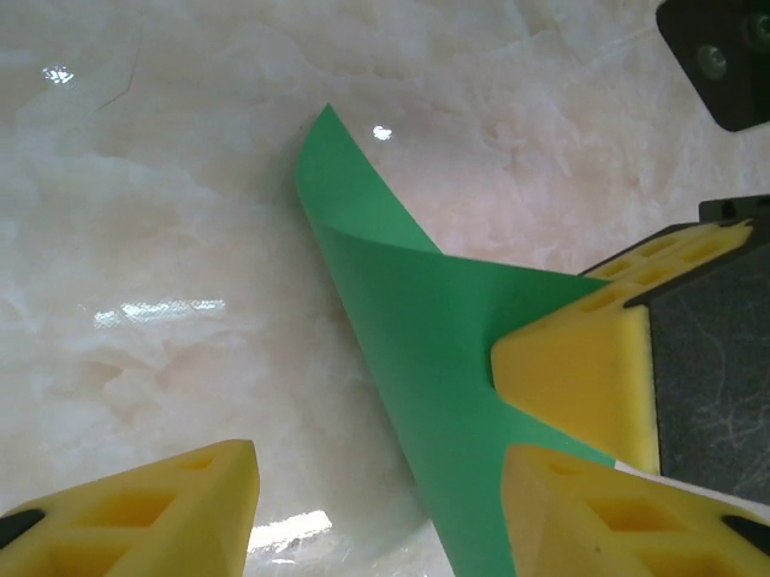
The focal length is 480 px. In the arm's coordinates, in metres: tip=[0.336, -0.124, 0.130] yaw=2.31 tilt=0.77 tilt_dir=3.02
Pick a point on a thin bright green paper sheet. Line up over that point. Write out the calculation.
Thin bright green paper sheet: pixel (428, 311)
Where the gripper would land: (209, 381)
Gap right in the image ≈ 0.030 m
Gap up in the image ≈ 0.030 m
Image right, in the arm's axes = (cos(yaw), sin(yaw)) = (cos(2.31), sin(2.31)) = (-0.674, 0.739)
Image up, in the arm's axes = (-sin(yaw), cos(yaw)) = (-0.739, -0.674)
Move = gap right × image right + gap up × image up = 0.030 × (-0.674, 0.739) + 0.030 × (-0.739, -0.674) = (-0.042, 0.002) m
Goal = tip + move = (0.336, -0.124) + (-0.042, 0.002) = (0.294, -0.122) m
Distance to move = √((-0.042)² + 0.002²) = 0.042 m
Lined up to begin with (within 0.02 m)? 0.042 ≥ 0.02, so no
